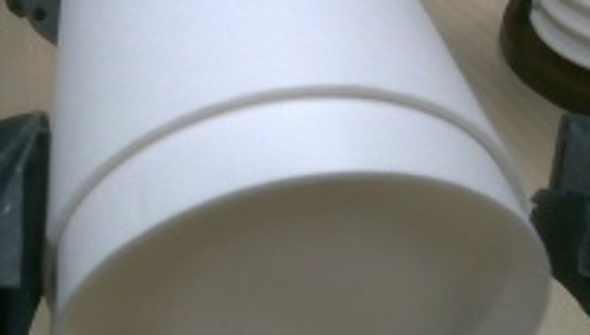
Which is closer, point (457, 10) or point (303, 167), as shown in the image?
point (303, 167)

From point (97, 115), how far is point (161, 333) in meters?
0.03

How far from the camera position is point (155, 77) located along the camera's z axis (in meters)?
0.08

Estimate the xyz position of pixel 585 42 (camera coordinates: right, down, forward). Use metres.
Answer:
(0.110, -0.048, 0.247)

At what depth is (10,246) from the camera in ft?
0.22

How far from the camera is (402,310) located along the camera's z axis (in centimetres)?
7.4

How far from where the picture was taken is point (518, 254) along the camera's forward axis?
0.07 m

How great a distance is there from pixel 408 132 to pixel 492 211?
12 mm

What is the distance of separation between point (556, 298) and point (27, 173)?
0.17 metres

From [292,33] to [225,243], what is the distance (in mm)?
27

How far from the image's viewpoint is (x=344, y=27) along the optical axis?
8.0 centimetres

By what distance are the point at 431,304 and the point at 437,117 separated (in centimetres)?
2.2

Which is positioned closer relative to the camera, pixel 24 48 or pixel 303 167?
pixel 303 167

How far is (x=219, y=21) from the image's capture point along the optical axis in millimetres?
79

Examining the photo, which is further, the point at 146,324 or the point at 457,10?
the point at 457,10

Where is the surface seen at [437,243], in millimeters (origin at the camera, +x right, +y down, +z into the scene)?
(15, 8, 69)

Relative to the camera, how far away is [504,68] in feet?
0.91

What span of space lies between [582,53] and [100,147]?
22.3 cm

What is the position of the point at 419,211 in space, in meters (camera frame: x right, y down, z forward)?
(0.012, 0.004, 0.065)

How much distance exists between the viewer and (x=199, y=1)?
0.08m

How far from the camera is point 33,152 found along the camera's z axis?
7.6 centimetres
